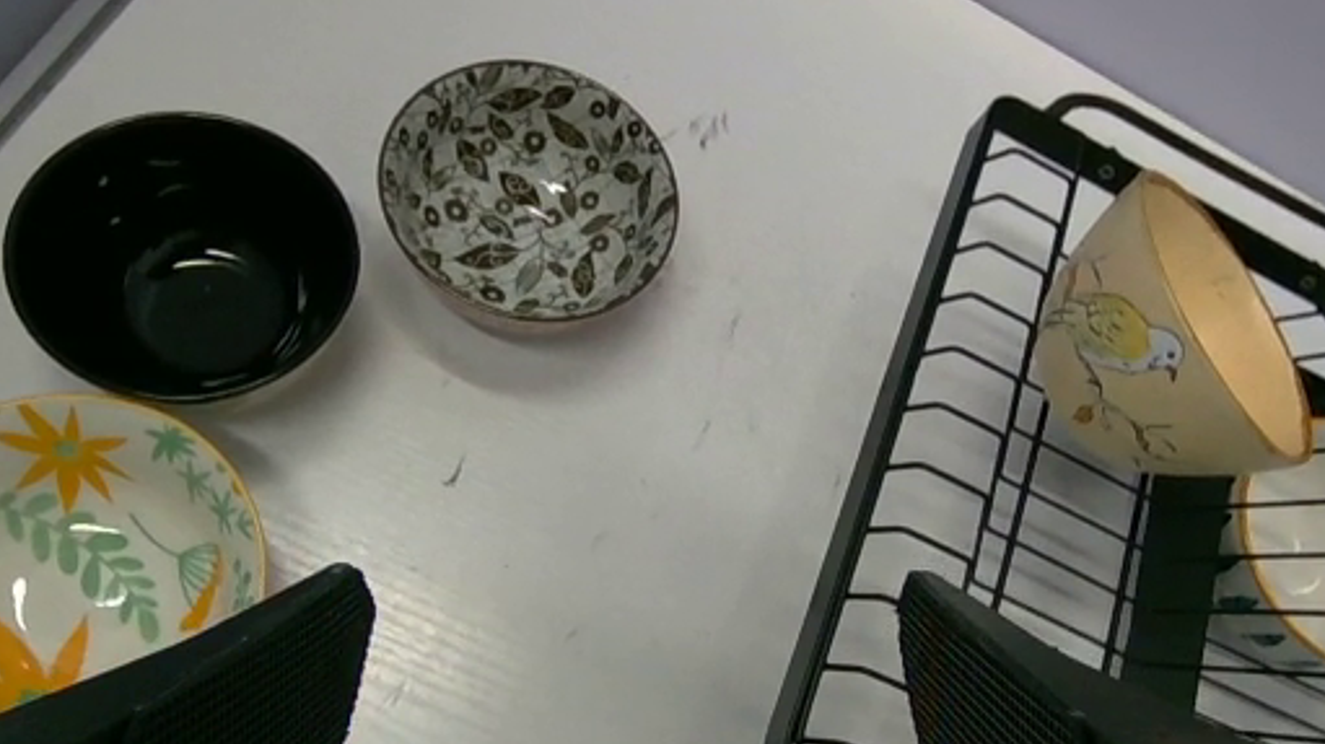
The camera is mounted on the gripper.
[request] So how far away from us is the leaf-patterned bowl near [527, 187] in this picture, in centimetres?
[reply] 44.4cm.
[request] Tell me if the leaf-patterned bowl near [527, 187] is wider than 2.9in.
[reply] yes
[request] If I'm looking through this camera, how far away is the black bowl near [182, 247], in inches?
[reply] It's 15.2in away.
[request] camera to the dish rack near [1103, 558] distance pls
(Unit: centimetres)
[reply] I'd estimate 47.4cm.
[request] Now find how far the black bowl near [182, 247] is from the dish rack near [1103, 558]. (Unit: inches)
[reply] Somewhere around 16.5in.
